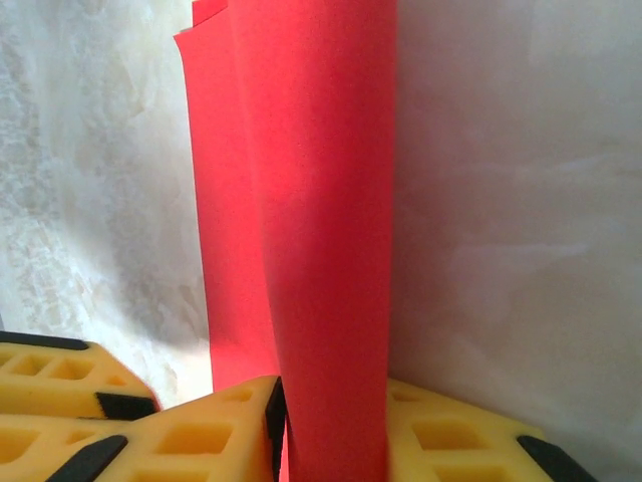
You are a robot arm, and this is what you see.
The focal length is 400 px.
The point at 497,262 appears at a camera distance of 7 centimeters.
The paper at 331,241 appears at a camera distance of 6 centimeters.
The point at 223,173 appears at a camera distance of 11 centimeters.
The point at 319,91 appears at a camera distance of 5 centimeters.
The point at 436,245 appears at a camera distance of 8 centimeters.
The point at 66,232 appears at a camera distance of 23 centimeters.
